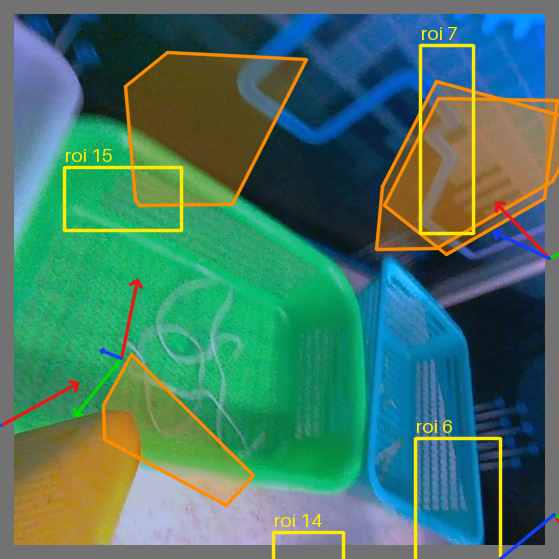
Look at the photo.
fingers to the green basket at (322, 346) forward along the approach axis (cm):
37.4
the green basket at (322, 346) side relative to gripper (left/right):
left
